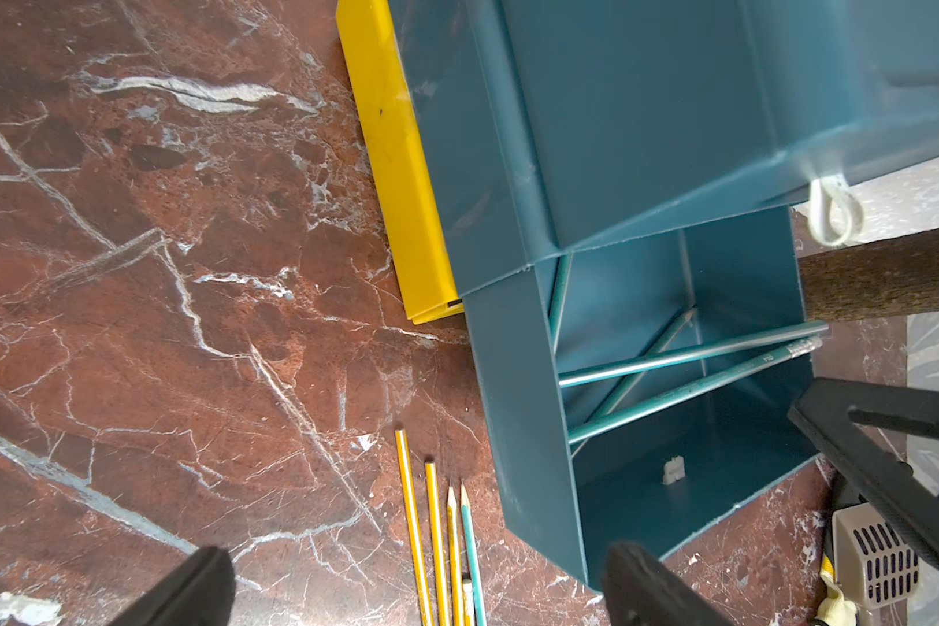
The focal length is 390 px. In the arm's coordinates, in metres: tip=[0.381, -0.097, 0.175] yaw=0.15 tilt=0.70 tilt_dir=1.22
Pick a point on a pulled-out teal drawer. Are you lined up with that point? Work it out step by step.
Pulled-out teal drawer: pixel (518, 433)
Spot straight below the gripper: (319, 464)
Gap right in the picture ≈ 0.075 m
Gap up in the picture ≈ 0.023 m
Picture right, in the arm's axes = (cos(yaw), sin(yaw)) = (cos(0.15), sin(0.15)) = (0.989, 0.149)
Picture up, in the arm's axes = (-sin(yaw), cos(yaw)) = (-0.149, 0.989)
Move = gap right × picture right + gap up × picture up = 0.075 × (0.989, 0.149) + 0.023 × (-0.149, 0.989) = (0.071, 0.034) m
Target = tip + move = (0.381, -0.097) + (0.071, 0.034) = (0.452, -0.063) m
Length of the move = √(0.071² + 0.034²) = 0.079 m
Lined up (within 0.02 m)? 0.079 ≥ 0.02, so no
